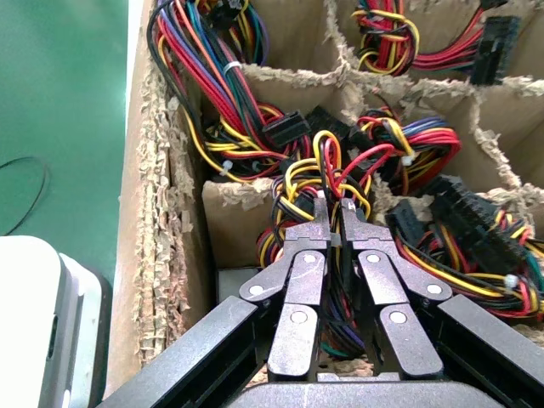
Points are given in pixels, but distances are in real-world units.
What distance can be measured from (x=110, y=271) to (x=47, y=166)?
0.44m

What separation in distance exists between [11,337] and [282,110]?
2.645 ft

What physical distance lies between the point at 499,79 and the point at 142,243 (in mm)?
229

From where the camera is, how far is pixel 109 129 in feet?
4.50

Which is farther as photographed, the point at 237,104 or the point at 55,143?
the point at 55,143

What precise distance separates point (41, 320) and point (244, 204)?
0.77m

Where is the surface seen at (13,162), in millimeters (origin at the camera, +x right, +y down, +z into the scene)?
(-844, -135, 1299)

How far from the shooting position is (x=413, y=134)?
0.20 metres

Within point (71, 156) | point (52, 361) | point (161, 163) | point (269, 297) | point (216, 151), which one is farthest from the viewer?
point (71, 156)

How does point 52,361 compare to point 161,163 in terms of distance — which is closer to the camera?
point 161,163

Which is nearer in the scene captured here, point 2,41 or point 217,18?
point 217,18

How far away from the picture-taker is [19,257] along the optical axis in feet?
2.81

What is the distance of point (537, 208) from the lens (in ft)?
0.69

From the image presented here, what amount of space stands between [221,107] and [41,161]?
1.32m

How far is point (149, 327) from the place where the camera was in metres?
0.13

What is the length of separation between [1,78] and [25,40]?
0.19 meters

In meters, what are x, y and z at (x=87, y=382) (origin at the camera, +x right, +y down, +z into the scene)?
(-0.387, 0.376, 0.813)

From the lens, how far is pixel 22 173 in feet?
4.22

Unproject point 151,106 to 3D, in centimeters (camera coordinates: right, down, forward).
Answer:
(-5.7, -4.6, 18.3)

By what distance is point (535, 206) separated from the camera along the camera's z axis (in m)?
0.21

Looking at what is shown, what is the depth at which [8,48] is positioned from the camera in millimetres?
1490

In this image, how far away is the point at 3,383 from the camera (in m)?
0.73

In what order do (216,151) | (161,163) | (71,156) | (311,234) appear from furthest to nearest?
(71,156) > (216,151) > (161,163) > (311,234)
